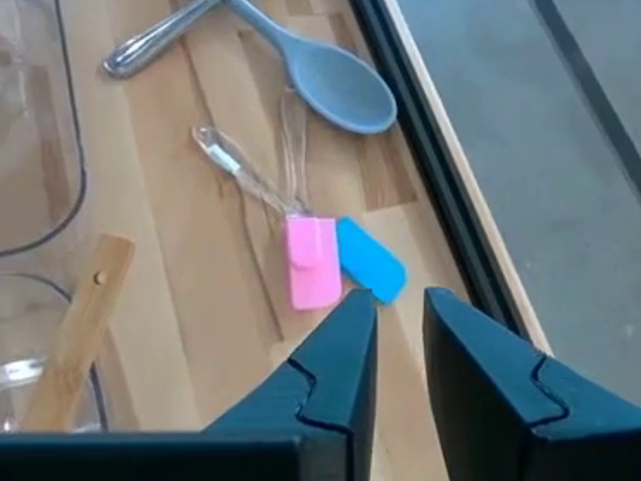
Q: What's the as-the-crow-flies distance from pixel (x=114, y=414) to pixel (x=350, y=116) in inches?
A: Estimated: 9.3 in.
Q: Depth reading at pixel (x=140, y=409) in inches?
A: 12.4 in or so.
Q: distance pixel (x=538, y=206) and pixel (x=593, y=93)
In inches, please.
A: The distance is about 19.0 in.
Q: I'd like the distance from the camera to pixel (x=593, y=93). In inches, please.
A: Roughly 64.7 in.
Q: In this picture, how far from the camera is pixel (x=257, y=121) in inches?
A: Looks like 15.5 in.
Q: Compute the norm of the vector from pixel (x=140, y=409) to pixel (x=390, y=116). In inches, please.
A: 9.5 in
